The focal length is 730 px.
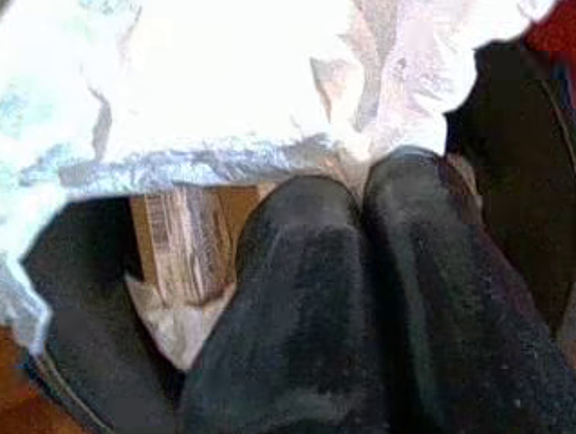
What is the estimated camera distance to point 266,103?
0.10 m

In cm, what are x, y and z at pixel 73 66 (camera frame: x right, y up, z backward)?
(-2.9, 2.1, -10.4)

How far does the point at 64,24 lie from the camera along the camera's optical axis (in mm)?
103

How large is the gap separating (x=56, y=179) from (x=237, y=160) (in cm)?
2.5

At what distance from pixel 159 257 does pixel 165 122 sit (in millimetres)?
396

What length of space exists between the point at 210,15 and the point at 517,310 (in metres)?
0.07

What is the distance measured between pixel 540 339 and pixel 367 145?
47mm

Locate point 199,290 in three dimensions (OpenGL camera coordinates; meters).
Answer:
(-0.057, -0.048, -0.483)

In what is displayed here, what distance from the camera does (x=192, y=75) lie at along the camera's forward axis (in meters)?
0.11

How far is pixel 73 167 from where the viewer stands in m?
0.10

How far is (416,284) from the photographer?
6.5 cm

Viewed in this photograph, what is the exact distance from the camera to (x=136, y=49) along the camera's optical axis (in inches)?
4.20

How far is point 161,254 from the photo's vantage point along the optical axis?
1.608 ft

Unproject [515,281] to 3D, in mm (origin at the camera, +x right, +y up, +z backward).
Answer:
(21, -6, -67)

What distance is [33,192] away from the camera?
0.333ft

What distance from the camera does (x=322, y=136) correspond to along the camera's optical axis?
10.3cm

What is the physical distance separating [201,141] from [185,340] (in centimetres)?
39.3
